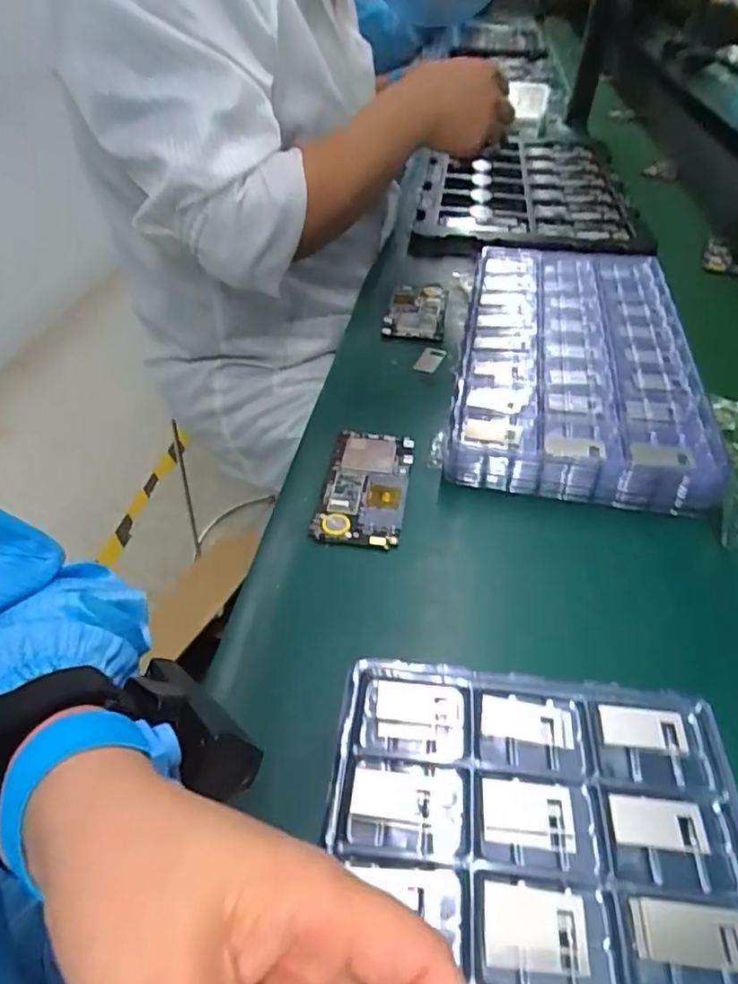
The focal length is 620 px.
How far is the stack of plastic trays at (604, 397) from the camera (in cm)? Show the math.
Endpoints: (443, 460), (727, 460)
Real size ≈ 28.1 cm
Apparent size = 727 − 443 = 284 px
Distance from the camera = focal length × real size ÷ apparent size = 620 × 28.1 ÷ 284 = 61.3 cm
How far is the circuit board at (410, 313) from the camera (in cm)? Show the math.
Endpoints: (383, 317), (445, 317)
Real size ≈ 7.0 cm
Apparent size = 445 − 383 = 62 px
Distance from the camera = focal length × real size ÷ apparent size = 620 × 7.0 ÷ 62 = 70.0 cm
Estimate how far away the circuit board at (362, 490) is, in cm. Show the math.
Endpoints: (371, 433), (352, 545)
Real size ≈ 8.9 cm
Apparent size = √((371 − 352)² + (545 − 433)²) = 114 px
Distance from the camera = focal length × real size ÷ apparent size = 620 × 8.9 ÷ 114 = 48.4 cm
